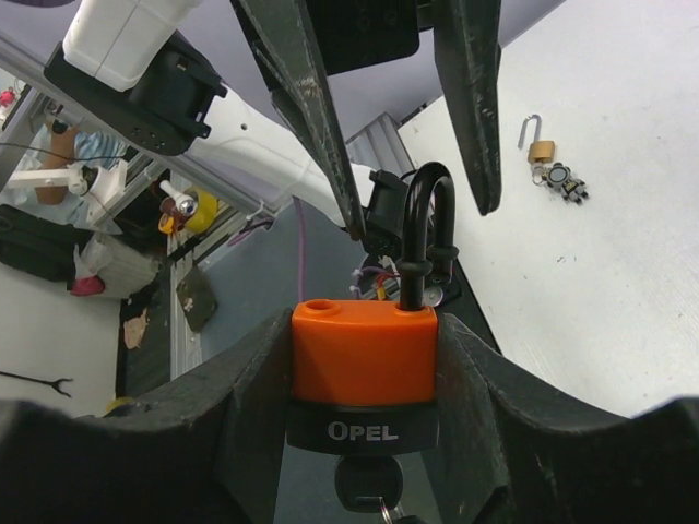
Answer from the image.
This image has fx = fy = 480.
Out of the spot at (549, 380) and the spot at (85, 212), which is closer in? the spot at (549, 380)
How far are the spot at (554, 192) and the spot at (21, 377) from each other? around 234.2 centimeters
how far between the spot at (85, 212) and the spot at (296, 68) around 148.4 centimeters
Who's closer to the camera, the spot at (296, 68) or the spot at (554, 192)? the spot at (296, 68)
